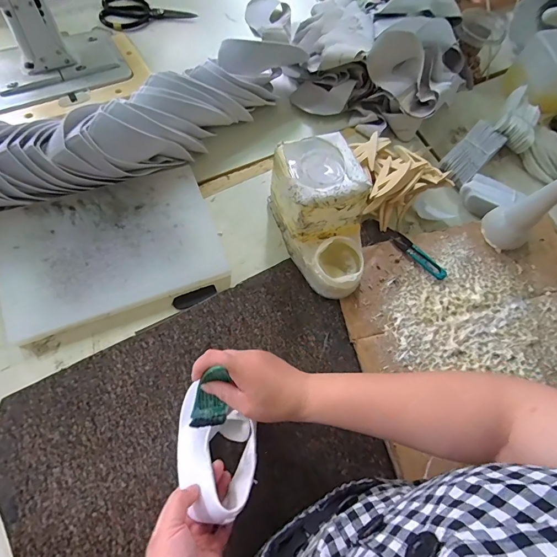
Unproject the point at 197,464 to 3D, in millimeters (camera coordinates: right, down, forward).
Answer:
(-91, 210, 417)

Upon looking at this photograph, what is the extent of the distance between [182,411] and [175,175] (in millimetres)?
347

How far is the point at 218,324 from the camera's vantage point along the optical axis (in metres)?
0.515

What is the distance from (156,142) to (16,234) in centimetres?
23.3

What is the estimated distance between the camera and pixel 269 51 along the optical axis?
61.6 cm

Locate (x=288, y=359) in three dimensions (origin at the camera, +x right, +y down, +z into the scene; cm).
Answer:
(1.3, 11.2, 51.0)

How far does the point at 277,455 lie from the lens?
46.2cm

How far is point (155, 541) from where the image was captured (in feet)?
1.123

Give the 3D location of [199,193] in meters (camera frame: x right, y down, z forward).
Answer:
(-0.122, -0.131, 0.570)

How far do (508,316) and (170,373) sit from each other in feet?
1.621

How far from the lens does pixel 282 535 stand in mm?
369

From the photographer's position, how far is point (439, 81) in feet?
2.035

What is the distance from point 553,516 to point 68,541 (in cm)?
46.2

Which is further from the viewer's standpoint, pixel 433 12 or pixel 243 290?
pixel 433 12

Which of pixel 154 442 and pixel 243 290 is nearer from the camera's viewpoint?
pixel 154 442

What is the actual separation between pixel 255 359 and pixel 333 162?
0.287m

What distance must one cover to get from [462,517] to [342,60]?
644mm

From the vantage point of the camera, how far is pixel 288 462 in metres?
0.462

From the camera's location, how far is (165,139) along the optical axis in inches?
21.65

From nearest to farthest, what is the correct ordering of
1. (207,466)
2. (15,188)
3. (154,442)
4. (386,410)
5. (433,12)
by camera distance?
(386,410), (207,466), (154,442), (15,188), (433,12)

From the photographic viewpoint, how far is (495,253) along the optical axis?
58.4 cm

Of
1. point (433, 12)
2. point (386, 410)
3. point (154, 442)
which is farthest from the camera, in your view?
point (433, 12)
